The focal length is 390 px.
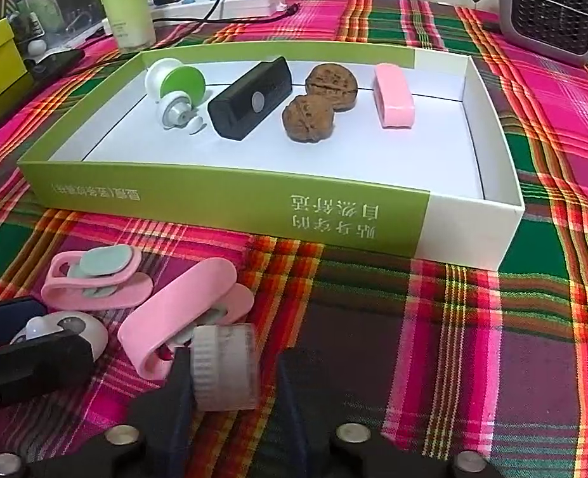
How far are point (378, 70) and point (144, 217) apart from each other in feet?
0.529

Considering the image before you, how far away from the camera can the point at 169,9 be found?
0.421 meters

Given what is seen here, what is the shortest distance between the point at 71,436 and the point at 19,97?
0.370m

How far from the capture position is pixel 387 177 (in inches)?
7.44

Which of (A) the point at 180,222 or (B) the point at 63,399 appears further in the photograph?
(A) the point at 180,222

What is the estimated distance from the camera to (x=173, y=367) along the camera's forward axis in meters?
0.100

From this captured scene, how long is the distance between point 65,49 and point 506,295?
63.9 centimetres

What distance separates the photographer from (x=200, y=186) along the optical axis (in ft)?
0.501

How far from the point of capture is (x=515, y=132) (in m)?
0.213

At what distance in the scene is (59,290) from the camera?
0.448 feet

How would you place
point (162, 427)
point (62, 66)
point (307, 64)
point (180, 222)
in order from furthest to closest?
1. point (62, 66)
2. point (307, 64)
3. point (180, 222)
4. point (162, 427)

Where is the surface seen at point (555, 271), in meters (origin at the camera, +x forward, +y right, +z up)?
(0.144, 0.117, -0.012)

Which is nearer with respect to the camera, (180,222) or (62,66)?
(180,222)

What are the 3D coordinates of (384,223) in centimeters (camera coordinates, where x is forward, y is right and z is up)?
(14.4, 3.4, 0.6)

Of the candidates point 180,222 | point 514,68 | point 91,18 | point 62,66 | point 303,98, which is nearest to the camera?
point 180,222

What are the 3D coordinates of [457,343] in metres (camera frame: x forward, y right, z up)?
(0.128, 0.060, -0.036)

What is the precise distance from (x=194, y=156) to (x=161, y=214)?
0.054 metres

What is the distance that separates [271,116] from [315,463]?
8.08 inches

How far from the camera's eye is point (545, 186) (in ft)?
0.590

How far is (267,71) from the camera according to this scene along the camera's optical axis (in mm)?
223

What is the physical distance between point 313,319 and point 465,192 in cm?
10.1

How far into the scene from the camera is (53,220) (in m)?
0.188

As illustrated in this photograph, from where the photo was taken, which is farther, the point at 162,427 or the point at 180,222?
the point at 180,222
